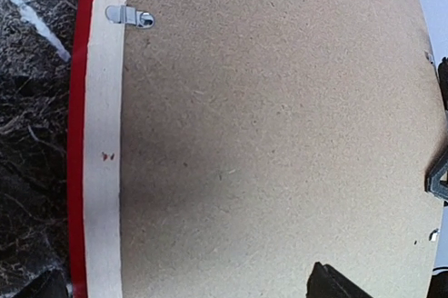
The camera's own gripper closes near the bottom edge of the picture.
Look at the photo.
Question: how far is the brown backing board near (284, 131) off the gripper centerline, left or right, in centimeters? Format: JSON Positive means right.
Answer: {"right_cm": 5.1}

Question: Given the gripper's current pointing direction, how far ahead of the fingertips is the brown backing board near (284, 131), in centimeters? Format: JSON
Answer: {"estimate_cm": 8.0}

